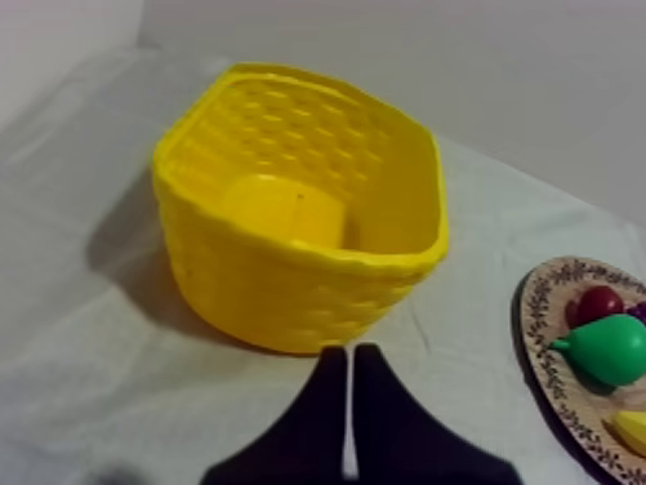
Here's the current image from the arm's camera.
In this picture, how far from the camera is the basket at (293, 213)? Report lengths in cm.
45.6
